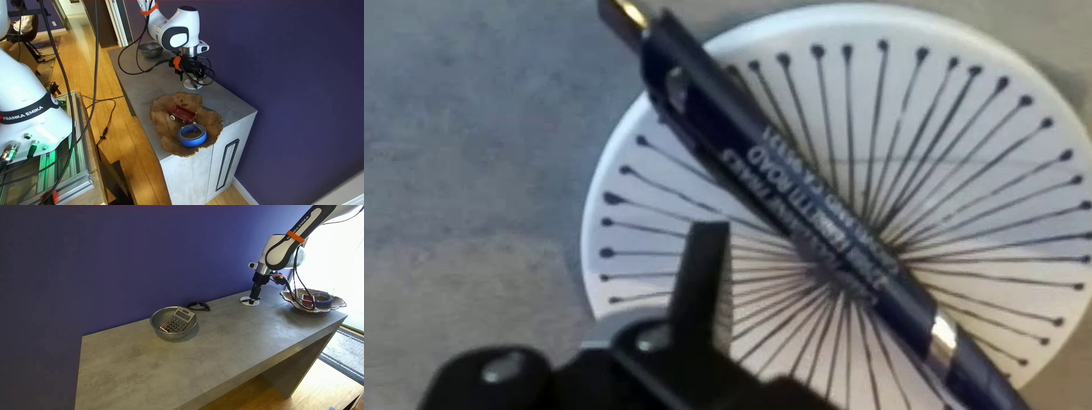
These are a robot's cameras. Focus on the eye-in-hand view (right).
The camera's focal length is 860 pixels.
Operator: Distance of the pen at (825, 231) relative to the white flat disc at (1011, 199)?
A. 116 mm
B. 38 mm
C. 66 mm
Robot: B
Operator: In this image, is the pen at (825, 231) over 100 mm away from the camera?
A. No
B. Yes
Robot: B
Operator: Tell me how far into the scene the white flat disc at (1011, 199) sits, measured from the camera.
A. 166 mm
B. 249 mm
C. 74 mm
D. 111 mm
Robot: A
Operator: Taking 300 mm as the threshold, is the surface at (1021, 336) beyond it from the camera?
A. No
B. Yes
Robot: A
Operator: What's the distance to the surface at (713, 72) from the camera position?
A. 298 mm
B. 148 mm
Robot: B
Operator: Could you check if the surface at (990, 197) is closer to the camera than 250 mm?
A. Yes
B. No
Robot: A
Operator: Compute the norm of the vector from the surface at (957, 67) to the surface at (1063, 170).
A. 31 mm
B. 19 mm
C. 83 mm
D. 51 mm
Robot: A
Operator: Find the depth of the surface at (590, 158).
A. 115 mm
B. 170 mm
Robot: B
